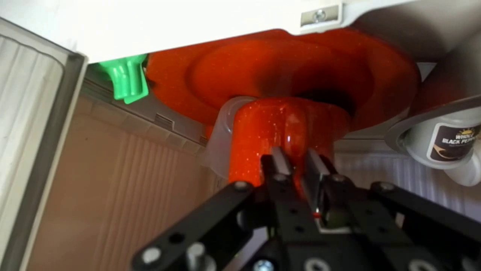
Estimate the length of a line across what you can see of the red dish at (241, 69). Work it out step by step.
Real size ≈ 23.2 cm
Edges: (146, 73), (417, 81)
Size in pixels = √((417 − 146)² + (81 − 73)²) = 271 px
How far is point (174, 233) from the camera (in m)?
0.092
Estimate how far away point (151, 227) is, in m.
0.357
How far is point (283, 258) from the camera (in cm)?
8.1
